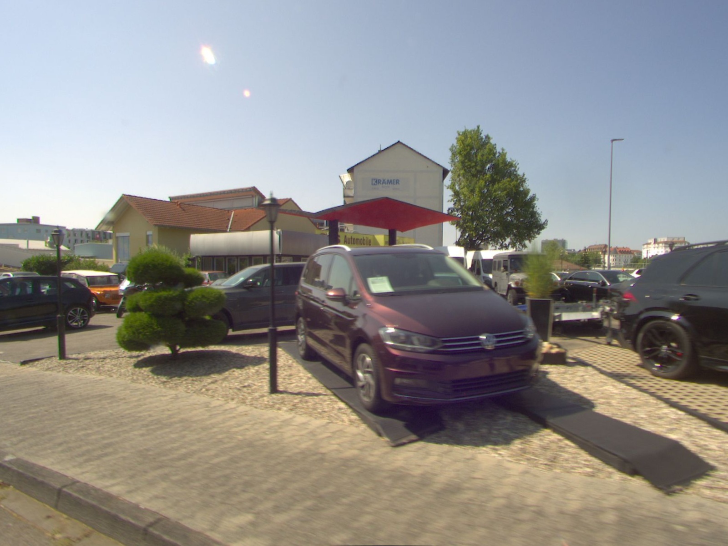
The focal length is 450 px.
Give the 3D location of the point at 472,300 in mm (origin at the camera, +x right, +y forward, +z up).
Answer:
(1099, 4476, -272)

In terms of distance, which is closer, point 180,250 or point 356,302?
point 356,302

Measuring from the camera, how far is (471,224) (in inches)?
1860

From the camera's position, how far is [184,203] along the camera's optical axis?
1476 inches

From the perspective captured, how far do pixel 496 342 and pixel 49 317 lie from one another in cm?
1364

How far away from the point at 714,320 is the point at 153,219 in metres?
32.9

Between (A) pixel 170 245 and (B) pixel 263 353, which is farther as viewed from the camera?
(A) pixel 170 245

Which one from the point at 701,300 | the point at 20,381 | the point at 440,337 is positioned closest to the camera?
the point at 440,337

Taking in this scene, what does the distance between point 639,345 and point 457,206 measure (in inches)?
1692

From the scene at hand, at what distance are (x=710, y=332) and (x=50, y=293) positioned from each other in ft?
53.4

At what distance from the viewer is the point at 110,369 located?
7004 millimetres

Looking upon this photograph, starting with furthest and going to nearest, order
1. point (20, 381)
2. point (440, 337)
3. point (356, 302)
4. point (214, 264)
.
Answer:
point (214, 264), point (20, 381), point (356, 302), point (440, 337)

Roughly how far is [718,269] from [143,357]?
8.36m

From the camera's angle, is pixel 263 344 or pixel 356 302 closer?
pixel 356 302

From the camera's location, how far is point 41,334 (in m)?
12.5

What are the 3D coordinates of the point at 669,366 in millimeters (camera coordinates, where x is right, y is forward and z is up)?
(4043, 5713, -1183)

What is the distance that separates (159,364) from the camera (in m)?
6.96

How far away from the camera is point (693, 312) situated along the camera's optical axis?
533 centimetres

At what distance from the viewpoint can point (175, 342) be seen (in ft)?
22.0

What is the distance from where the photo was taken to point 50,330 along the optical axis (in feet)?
43.5

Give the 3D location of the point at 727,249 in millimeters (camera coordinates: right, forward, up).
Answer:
(4461, 5298, 275)

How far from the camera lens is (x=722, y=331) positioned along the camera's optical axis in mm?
5013

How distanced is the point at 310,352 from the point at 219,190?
39232 mm
